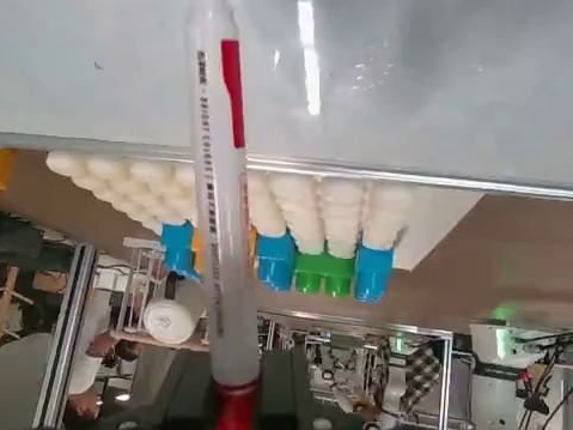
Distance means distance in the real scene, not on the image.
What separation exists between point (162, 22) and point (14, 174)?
422mm

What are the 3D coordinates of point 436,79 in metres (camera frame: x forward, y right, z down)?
(0.179, 0.057, -0.052)

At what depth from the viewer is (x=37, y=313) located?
6.139 feet

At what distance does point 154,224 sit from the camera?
18.19 inches

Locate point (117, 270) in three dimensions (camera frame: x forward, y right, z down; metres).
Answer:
(1.534, -0.569, 0.186)

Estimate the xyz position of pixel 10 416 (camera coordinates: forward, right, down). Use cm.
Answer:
(357.8, -222.2, 161.8)

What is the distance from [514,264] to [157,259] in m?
0.647

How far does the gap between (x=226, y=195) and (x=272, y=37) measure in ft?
0.288

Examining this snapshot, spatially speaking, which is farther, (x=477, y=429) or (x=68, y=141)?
(x=477, y=429)

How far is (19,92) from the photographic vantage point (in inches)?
9.29

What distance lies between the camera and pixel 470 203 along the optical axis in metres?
0.329

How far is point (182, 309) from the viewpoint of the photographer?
736 millimetres

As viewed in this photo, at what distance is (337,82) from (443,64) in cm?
4.1

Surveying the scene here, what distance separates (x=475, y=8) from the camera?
0.144 meters

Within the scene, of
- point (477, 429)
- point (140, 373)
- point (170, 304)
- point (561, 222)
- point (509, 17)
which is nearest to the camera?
point (509, 17)

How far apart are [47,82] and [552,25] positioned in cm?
21.3

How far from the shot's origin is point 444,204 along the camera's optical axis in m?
0.337

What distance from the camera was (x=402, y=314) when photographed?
4.588 feet

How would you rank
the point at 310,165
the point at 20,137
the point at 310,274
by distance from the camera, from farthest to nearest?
the point at 310,274 > the point at 20,137 > the point at 310,165

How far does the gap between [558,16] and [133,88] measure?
17.0 centimetres

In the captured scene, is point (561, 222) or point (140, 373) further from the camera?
point (140, 373)

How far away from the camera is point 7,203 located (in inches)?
26.24

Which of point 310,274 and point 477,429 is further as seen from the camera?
point 477,429
